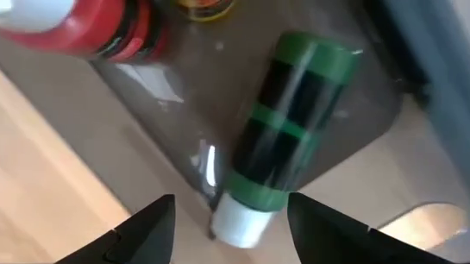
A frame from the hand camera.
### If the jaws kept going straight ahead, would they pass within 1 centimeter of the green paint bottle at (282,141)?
no

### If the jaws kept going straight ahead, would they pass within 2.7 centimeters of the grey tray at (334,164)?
no

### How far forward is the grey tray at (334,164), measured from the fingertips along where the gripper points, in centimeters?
around 5.0 centimeters

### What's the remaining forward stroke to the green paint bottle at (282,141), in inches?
around 1.0 inches

